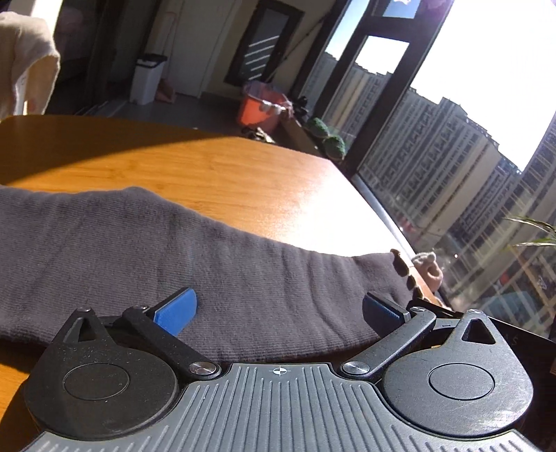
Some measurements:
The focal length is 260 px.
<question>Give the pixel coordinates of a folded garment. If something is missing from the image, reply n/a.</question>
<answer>(x=146, y=250)</answer>
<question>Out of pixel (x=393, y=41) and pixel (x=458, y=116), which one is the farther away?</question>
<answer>pixel (x=393, y=41)</answer>
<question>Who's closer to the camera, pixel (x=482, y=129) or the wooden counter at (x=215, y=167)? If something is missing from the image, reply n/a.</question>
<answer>the wooden counter at (x=215, y=167)</answer>
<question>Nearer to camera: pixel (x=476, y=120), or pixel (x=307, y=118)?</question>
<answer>pixel (x=476, y=120)</answer>
